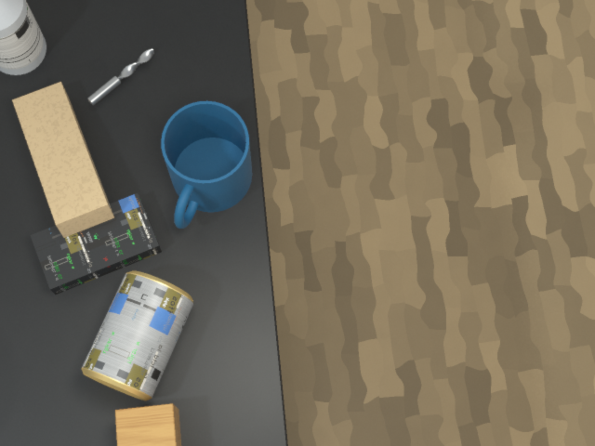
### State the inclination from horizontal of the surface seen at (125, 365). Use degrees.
12 degrees.

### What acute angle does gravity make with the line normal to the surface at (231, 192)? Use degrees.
90 degrees.

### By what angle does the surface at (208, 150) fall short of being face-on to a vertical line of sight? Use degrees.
0 degrees.

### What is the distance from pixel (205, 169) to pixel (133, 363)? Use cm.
23.6cm.

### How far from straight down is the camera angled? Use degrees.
16 degrees.

